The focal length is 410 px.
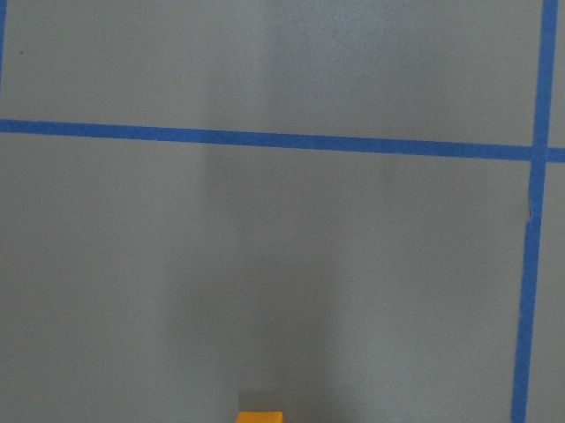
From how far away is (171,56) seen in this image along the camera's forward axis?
299 millimetres

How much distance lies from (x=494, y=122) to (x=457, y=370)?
173 mm

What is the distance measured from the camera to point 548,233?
0.907 feet

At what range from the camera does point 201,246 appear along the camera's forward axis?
0.298 meters

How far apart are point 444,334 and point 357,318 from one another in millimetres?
61

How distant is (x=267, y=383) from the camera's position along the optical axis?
0.965ft

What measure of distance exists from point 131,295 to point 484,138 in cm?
27.6

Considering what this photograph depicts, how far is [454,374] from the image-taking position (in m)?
0.283

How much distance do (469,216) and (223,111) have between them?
18.8 centimetres

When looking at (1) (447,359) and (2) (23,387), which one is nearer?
(1) (447,359)

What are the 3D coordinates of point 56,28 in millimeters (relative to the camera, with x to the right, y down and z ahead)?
(-171, -137, 307)

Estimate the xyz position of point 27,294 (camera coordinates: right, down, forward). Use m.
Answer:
(-0.195, 0.064, 0.310)

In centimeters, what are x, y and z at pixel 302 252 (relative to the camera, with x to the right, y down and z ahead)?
(1.3, 3.0, 29.2)

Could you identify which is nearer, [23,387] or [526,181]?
[526,181]

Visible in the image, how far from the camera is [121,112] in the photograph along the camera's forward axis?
30.3 cm

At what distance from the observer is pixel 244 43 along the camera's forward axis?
0.965ft

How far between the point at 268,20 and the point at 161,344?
248mm

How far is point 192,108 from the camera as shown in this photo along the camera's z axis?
0.977ft

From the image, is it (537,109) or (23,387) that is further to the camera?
(23,387)

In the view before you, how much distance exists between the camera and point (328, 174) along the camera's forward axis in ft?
0.950

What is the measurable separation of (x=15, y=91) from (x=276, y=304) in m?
0.256
